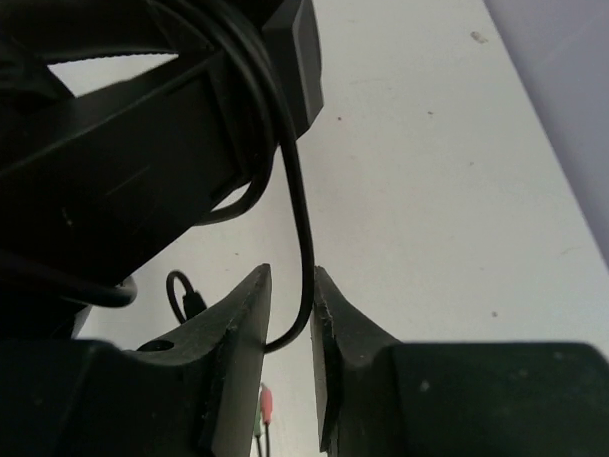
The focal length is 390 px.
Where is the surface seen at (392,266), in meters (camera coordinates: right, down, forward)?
(0.100, 0.043, 0.444)

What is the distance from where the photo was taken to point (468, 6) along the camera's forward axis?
68.2 cm

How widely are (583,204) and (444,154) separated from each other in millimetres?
235

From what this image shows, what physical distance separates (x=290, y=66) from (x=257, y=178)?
0.92 inches

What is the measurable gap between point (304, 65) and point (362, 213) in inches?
15.06

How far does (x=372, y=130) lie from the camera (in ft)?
1.679

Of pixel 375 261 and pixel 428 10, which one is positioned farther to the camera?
pixel 428 10

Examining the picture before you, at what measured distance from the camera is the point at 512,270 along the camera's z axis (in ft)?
1.609

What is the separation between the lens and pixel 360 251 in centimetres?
44.0

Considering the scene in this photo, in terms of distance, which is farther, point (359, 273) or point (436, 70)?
point (436, 70)

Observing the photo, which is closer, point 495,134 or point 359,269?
point 359,269

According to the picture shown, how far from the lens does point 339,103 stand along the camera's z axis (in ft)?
1.684

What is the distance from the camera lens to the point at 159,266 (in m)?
0.372

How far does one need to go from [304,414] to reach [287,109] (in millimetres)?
342

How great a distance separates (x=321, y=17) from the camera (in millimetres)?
565

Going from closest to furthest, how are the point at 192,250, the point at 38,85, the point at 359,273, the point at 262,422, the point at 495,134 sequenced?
1. the point at 38,85
2. the point at 262,422
3. the point at 192,250
4. the point at 359,273
5. the point at 495,134

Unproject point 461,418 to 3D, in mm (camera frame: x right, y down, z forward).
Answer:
(13, 15, 31)

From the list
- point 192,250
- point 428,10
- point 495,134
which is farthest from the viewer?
point 428,10

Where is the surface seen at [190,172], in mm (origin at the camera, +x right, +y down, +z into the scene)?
(-19, -9, 66)

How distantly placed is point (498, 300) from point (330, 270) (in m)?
0.216

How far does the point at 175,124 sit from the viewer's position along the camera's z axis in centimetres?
6.2

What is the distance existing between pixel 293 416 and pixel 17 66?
1.167 feet

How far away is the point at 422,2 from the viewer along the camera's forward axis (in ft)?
2.126
